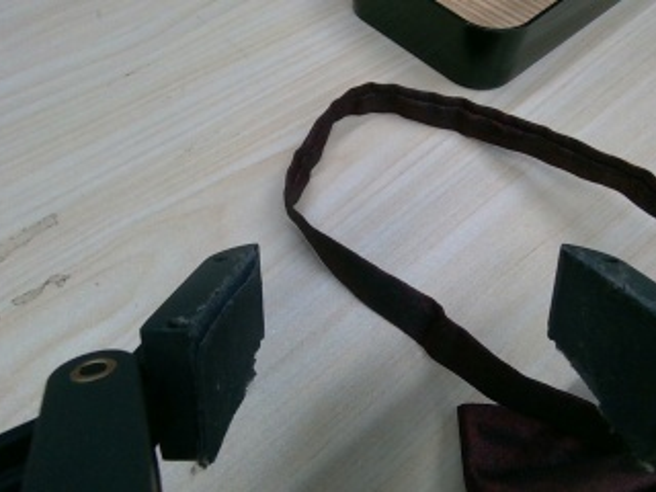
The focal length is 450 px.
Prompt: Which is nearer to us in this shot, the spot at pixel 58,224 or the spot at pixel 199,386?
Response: The spot at pixel 199,386 is closest.

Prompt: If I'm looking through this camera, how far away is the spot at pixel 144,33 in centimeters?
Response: Estimated at 22.5 cm.

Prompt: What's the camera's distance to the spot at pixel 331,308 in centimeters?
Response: Maybe 14.8 cm.

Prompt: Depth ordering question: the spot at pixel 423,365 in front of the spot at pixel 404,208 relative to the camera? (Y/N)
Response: Y

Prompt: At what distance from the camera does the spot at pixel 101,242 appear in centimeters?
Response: Around 16.7 cm.

